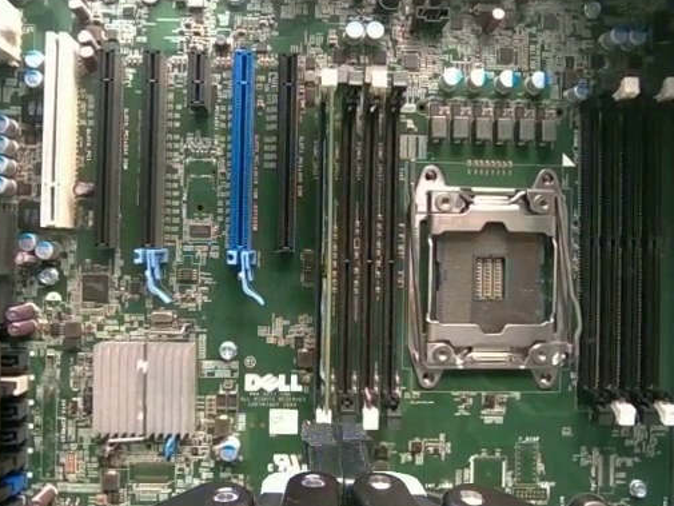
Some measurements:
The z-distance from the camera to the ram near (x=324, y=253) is 9.6 inches.
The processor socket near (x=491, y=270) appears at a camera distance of 9.9 inches.
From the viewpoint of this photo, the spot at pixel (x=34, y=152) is 9.3 inches away.
